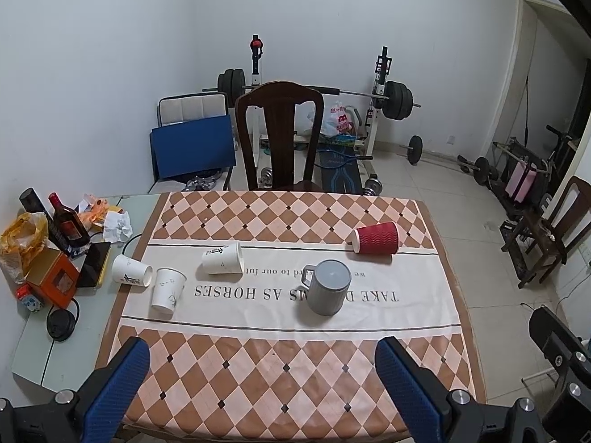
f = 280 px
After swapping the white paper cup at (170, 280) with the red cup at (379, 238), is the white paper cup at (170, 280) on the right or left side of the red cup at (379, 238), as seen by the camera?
Right
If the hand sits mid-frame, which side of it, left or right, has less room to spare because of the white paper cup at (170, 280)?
Left
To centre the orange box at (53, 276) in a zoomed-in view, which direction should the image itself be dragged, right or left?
Right
